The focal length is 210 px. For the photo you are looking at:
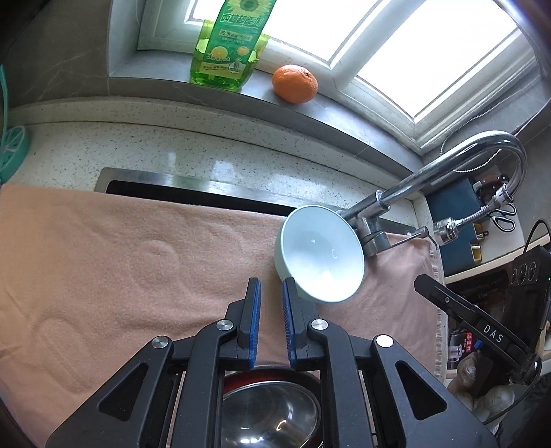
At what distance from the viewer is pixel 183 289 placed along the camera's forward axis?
0.195m

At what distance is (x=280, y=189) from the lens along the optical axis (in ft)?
1.118

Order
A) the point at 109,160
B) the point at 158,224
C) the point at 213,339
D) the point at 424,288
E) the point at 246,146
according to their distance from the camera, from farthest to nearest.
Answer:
the point at 246,146, the point at 109,160, the point at 158,224, the point at 424,288, the point at 213,339

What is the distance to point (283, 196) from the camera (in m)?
0.334

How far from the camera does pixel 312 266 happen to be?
24.6cm

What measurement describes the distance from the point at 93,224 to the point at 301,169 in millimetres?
342

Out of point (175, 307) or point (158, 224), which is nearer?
point (175, 307)

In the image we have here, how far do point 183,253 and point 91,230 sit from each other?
11.5 centimetres

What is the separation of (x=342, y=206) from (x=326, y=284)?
0.205 meters

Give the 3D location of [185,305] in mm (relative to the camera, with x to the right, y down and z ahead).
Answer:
(-86, 76, 188)

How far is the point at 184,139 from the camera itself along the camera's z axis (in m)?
0.298

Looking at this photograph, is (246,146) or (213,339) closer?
(213,339)

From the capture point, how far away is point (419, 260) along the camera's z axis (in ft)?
1.269

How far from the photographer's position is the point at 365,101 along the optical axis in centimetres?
39.4

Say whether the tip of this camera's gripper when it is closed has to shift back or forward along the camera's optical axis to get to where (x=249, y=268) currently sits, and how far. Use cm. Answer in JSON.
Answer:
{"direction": "forward", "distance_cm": 10.3}

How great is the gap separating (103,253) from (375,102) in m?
0.595

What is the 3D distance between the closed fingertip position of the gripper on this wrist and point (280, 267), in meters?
0.073

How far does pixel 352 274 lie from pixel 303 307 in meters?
0.159

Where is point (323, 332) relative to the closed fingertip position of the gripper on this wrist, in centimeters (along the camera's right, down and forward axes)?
(2.0, 0.5, -5.8)

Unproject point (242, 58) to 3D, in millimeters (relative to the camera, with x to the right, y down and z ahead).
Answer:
(-38, -221, 207)

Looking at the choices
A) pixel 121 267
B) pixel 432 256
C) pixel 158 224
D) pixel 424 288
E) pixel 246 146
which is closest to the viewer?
pixel 424 288

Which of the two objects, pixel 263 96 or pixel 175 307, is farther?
pixel 263 96

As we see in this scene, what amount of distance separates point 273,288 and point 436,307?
451mm

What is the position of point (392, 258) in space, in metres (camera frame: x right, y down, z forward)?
(0.224, 0.054, 0.344)

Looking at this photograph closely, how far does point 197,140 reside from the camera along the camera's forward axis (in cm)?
30.8

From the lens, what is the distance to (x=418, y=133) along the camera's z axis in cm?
48.9

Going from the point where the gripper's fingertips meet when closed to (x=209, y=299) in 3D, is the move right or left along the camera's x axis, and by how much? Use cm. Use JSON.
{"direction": "left", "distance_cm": 6.3}
